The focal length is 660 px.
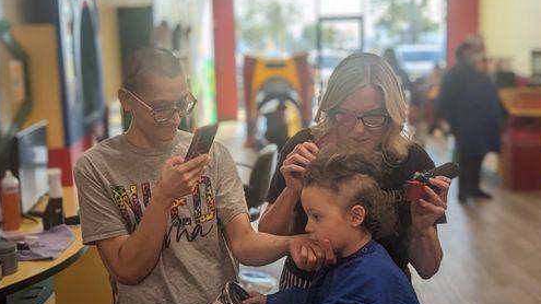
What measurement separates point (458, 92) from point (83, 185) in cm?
478

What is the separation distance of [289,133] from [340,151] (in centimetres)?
439

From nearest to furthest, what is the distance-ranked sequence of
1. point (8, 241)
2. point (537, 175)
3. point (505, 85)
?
point (8, 241) < point (537, 175) < point (505, 85)

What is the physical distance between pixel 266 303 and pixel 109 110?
3644mm

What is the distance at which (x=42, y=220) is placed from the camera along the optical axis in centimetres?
293

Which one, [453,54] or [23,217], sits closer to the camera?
[23,217]

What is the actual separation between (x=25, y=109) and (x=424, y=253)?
2705 mm

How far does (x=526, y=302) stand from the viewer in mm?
3835

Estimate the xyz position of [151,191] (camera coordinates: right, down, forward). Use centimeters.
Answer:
(-28, 10, 157)

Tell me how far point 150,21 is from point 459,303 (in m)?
3.84

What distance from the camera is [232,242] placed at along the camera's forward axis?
1.65 m

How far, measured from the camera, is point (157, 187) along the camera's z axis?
1.45m

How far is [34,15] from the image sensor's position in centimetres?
366

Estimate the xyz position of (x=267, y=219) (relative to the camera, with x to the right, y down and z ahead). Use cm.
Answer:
(-1, 18, 173)

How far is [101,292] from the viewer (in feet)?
9.84

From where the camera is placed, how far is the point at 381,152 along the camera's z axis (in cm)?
166

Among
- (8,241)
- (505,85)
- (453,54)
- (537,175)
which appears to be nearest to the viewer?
(8,241)

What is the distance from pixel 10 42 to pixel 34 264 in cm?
163

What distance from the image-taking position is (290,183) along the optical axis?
1.65m

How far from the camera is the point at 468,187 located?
6088 mm

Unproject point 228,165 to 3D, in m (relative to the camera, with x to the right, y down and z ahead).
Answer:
(-0.11, 0.04, 1.70)

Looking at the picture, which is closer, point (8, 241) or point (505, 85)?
point (8, 241)

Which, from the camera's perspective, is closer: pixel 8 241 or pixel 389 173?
pixel 389 173
